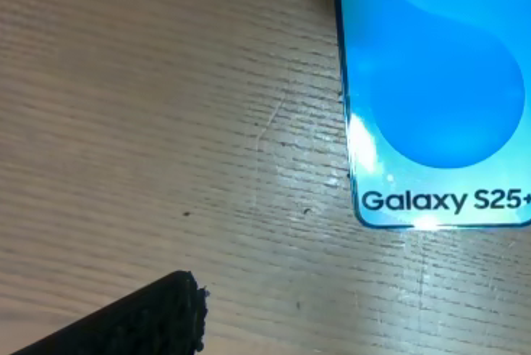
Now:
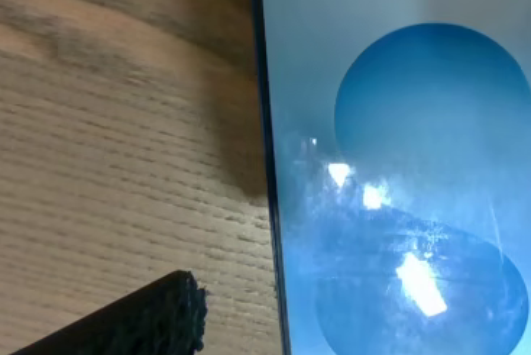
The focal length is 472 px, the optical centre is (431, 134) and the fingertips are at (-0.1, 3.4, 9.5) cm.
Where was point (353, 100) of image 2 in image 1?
out of view
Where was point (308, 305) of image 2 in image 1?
[364, 85]
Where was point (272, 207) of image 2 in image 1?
[338, 13]
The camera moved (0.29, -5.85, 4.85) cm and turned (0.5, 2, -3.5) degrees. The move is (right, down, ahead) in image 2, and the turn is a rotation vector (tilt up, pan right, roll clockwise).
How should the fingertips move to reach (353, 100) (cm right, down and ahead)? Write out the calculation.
In image 1: out of view, so can't triangulate
Depth by eye: about 10.1 cm
Right of the camera = (x - centre x) * depth / focal length = (353 - 431) * 10.1 / 472 = -1.7 cm
Down from the camera = (y - centre y) * depth / focal length = (100 - 134) * 10.1 / 472 = -0.7 cm
From the fingertips = (right, down, depth) - fingertips = (-1.7, -0.7, 10.1) - (-0.1, 3.4, 9.5) = (-1.6, -4.1, 0.6) cm
Between the fingers? no
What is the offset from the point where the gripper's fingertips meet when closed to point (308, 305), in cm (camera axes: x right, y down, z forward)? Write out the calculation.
In image 1: (364, 85)
Lens distortion: small
Corrected for the turn = (364, 85) rotated by (-0.5, -2, 3.5) degrees = (350, 84)
Parallax in y = 84 - 305 = -221 px
Pixels from centre = 84 - 134 = -50 px
Depth = (focal length * move down - pixels from centre * move ahead) / parallax = (472 * (-5.85) - (-50) * 4.85) / (-221) = (-2761.2 - (-242.5)) / (-221) = -2518.7 / (-221) = 11.4 cm
Right of the camera = (x - centre x) * depth / focal length = (308 - 431) * 11.4 / 472 = -3.0 cm
Down from the camera = (y - centre y) * depth / focal length = (305 - 134) * 11.4 / 472 = 4.1 cm
From the fingertips = (right, down, depth) - fingertips = (-3.0, 4.1, 11.4) - (-0.1, 3.4, 9.5) = (-2.9, 0.7, 1.9) cm
Between the fingers? maybe
